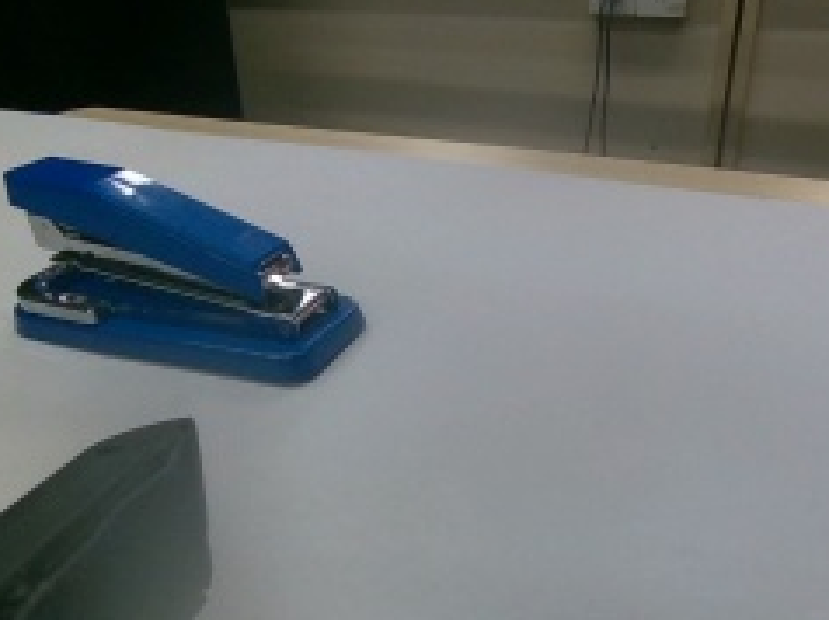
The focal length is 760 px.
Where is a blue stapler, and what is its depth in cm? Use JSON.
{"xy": [168, 287], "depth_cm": 26.8}
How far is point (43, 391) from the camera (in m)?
0.256
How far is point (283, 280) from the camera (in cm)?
26.7
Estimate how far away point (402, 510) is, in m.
0.204
